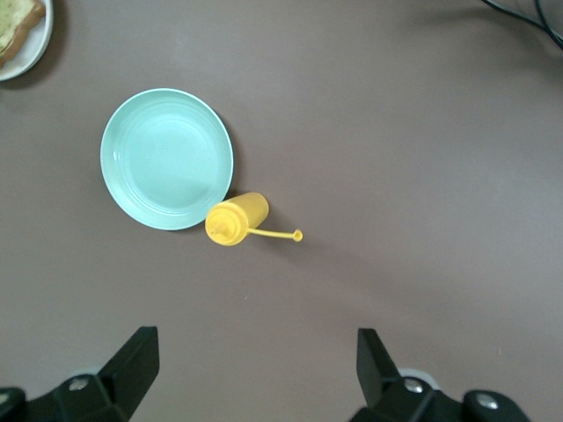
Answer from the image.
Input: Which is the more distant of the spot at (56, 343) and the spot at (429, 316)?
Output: the spot at (56, 343)
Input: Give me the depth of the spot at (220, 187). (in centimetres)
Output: 48.8 centimetres
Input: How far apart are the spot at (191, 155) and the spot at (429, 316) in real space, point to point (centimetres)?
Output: 41.9 centimetres
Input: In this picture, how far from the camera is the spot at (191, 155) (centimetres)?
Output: 49.5 centimetres
